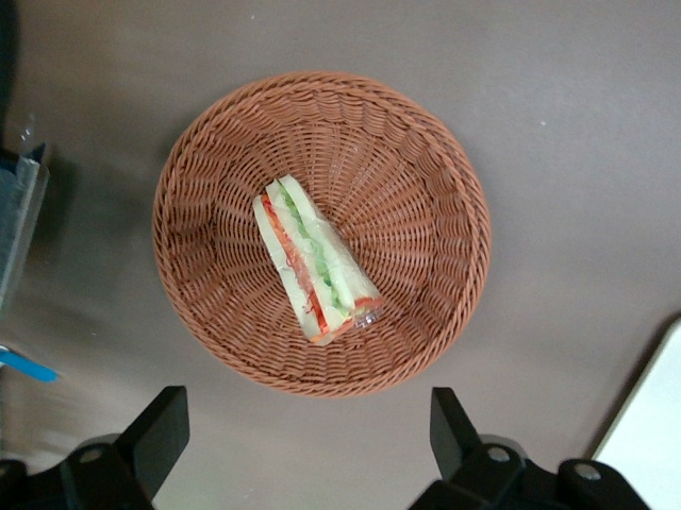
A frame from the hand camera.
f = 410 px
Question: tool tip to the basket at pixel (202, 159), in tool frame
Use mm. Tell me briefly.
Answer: Roughly 108 mm left, 106 mm up and 213 mm forward.

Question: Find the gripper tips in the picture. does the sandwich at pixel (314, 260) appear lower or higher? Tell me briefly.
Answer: The sandwich at pixel (314, 260) is higher in the picture.

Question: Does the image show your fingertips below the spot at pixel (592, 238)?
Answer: Yes.

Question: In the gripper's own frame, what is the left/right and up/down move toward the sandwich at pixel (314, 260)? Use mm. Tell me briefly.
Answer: Move the gripper 9 mm left and 26 mm up.

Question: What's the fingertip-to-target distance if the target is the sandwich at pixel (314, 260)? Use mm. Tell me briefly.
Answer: Something like 165 mm.

